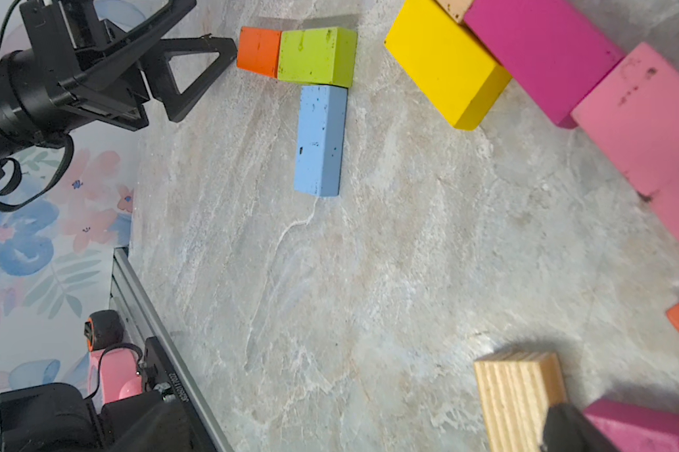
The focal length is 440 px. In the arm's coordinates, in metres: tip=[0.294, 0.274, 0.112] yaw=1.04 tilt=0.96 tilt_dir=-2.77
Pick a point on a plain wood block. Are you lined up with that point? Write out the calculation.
Plain wood block: at (515, 437)
Spot straight below the gripper: (577, 339)
Offset right in the image ≈ -0.018 m
Offset up in the image ≈ -0.035 m
Image right, in the arm's axes = (cos(yaw), sin(yaw)) = (cos(1.04), sin(1.04)) = (0.506, 0.862)
Image up, in the arm's axes = (-sin(yaw), cos(yaw)) = (-0.862, 0.506)
Move = offset right × image right + offset up × image up = -0.018 × (0.506, 0.862) + (-0.035) × (-0.862, 0.506) = (0.021, -0.033) m
New position = tip + move = (0.294, 0.274) + (0.021, -0.033) = (0.315, 0.241) m
Distance to move = √(0.021² + (-0.033)²) = 0.039 m
Lined up (within 0.02 m)? 0.039 ≥ 0.02, so no
